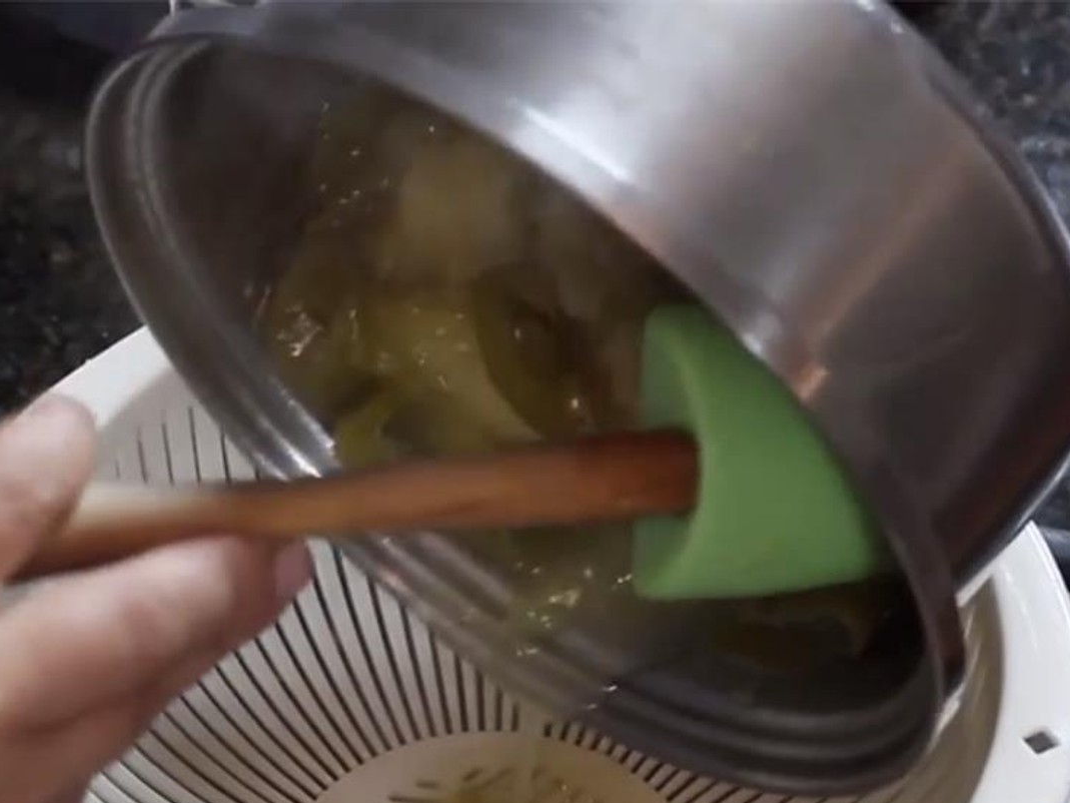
**Question:** How far is the green silicone spatula at (744, 477) from where the picture was taken, in centimeters? Number only.
**Answer:** 55.8

